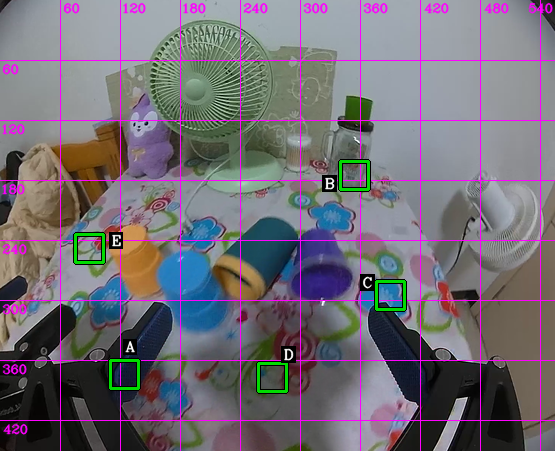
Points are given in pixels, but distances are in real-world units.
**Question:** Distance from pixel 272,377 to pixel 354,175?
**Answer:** 381 mm

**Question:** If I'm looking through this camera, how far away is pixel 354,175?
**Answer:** 440 mm

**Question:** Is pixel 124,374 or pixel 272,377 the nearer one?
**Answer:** Pixel 124,374

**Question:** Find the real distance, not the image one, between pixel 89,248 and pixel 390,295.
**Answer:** 498 mm

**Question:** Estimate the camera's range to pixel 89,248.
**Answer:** 325 mm

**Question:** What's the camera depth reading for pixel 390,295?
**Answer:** 274 mm

